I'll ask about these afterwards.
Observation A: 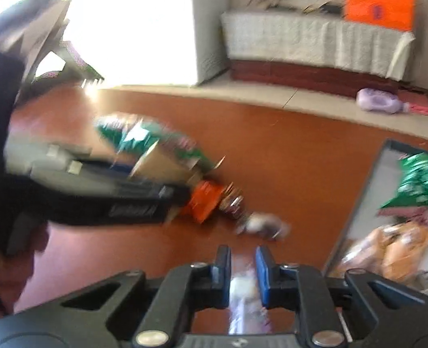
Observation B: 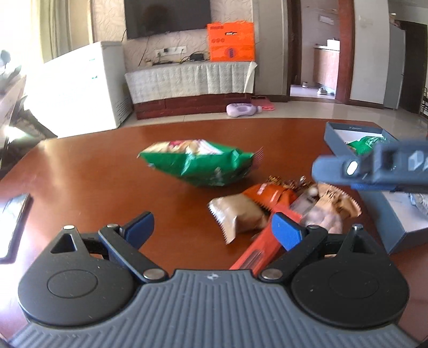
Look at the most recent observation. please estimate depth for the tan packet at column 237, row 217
About 0.20 metres.
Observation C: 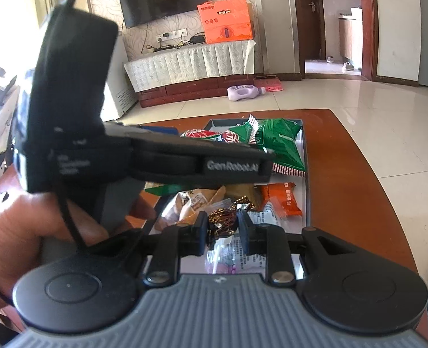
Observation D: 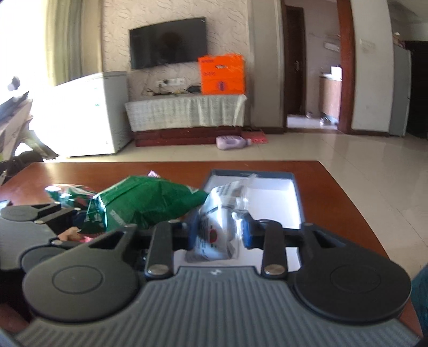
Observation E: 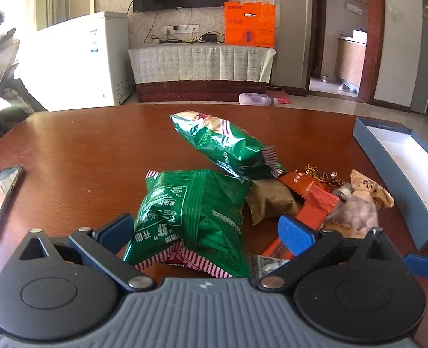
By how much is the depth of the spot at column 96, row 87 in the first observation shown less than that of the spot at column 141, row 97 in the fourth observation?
1.48 metres.
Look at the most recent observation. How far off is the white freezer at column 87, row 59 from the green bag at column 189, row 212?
About 1.90 metres.
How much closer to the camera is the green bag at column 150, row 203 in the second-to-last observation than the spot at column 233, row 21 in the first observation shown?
1.70 metres.
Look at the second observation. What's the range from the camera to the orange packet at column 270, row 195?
About 0.21 metres.
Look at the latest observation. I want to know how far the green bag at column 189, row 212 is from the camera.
About 0.15 metres.
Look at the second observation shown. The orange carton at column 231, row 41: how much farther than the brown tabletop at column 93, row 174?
About 1.18 metres.
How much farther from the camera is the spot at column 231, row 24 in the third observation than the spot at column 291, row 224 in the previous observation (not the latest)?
1.11 metres.
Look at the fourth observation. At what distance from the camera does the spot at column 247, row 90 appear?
About 2.11 metres.
